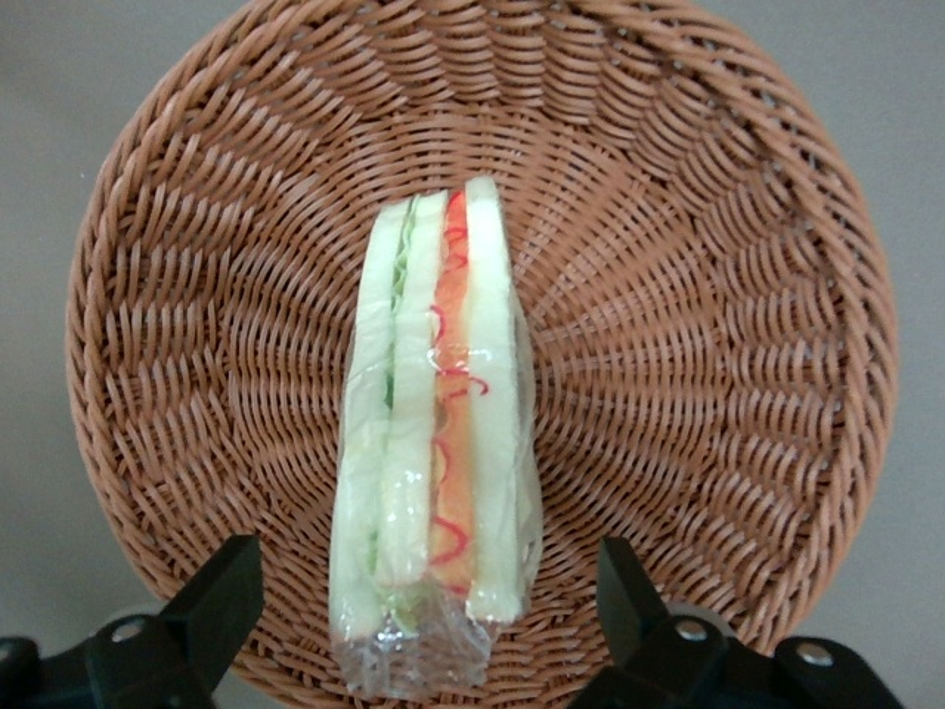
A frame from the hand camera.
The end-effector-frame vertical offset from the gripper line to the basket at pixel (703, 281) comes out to 73 mm up.
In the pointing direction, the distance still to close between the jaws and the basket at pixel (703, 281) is 75 mm.
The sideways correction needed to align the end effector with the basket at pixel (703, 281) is 102 mm to the right.
